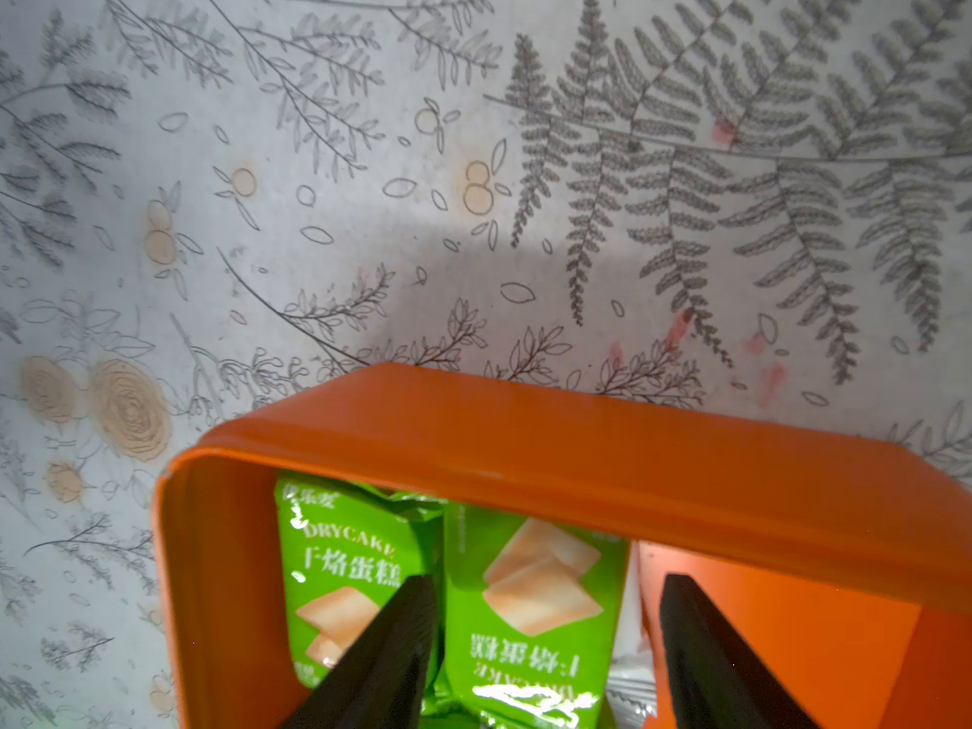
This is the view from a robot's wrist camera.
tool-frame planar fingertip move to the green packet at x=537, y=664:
3 millimetres to the left, then 23 millimetres down
